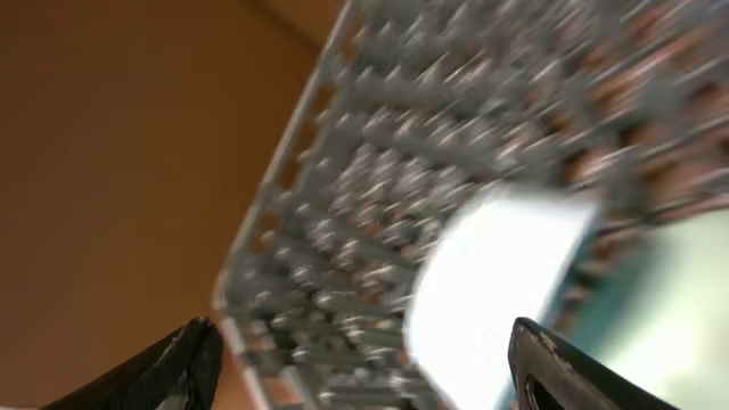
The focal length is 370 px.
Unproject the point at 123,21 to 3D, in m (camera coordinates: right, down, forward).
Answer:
(-0.334, -0.255, 0.504)

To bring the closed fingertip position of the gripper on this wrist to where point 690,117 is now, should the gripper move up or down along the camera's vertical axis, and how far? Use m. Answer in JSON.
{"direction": "up", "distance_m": 0.087}

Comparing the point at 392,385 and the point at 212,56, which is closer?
the point at 392,385

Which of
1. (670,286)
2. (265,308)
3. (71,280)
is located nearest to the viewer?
(670,286)

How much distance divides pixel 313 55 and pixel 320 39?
32 mm

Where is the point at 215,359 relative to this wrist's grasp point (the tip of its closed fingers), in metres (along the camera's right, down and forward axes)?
(-0.037, 0.005, -0.002)

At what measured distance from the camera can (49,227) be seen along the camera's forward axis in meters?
0.498

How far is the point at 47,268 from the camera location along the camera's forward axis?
50.4cm

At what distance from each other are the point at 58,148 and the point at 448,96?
0.511m

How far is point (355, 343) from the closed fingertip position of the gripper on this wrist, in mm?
282

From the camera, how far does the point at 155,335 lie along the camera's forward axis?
58.9 centimetres

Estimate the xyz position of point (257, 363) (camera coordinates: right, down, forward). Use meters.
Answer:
(-0.106, 0.156, 0.363)

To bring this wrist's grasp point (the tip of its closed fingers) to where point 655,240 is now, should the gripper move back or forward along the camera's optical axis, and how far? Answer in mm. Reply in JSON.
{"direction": "forward", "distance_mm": 119}

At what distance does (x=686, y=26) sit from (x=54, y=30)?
65.6 centimetres

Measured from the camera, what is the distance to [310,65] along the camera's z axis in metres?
0.652

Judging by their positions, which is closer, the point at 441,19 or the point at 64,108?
the point at 441,19

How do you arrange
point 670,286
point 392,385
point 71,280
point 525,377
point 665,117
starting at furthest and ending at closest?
1. point 71,280
2. point 392,385
3. point 665,117
4. point 670,286
5. point 525,377

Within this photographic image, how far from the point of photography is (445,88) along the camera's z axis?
0.339 metres

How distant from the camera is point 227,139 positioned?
600mm

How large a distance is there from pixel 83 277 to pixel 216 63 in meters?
0.373

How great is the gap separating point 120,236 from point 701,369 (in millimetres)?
643

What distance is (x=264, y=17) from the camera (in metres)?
0.599

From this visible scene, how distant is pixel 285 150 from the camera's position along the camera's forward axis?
480mm

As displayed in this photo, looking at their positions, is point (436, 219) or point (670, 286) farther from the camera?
point (436, 219)

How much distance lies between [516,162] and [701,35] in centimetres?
12.5

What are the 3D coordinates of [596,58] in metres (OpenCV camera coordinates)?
(0.173, -0.111, 0.275)

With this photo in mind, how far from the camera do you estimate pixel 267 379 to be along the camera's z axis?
345mm
